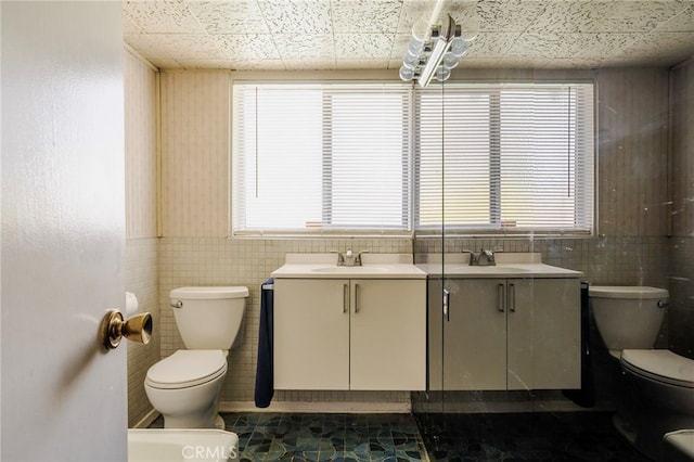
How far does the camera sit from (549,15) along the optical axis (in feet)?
2.64

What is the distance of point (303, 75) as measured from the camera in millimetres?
2225

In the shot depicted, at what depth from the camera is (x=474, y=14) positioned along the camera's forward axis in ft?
3.99

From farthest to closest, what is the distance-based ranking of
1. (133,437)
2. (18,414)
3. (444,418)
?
(444,418) → (133,437) → (18,414)

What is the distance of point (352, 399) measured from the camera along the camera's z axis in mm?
2148

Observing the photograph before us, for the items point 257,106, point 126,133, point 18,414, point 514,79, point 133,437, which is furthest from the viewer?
point 257,106

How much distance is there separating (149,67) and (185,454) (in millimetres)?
2146

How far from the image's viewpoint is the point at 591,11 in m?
0.68

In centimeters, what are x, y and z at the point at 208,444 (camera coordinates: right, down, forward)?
(-49, 75, 120)

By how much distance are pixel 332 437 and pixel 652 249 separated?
184 cm

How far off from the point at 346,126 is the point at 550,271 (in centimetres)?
169

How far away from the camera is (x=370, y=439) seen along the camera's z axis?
6.16ft

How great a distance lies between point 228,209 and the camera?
2.24 meters

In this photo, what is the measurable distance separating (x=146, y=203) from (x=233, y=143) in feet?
2.14

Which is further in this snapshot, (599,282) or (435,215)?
(435,215)

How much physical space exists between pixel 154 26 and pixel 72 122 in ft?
5.37

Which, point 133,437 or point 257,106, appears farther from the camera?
point 257,106

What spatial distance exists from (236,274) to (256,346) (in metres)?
0.48

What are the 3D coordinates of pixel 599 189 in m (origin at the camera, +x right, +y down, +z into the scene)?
(0.48, -0.08, 0.65)

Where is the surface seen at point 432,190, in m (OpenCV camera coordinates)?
(0.45, -0.22, 1.81)

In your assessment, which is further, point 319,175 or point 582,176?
point 319,175

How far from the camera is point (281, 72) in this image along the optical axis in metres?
2.23

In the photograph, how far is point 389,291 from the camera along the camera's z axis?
1813 mm
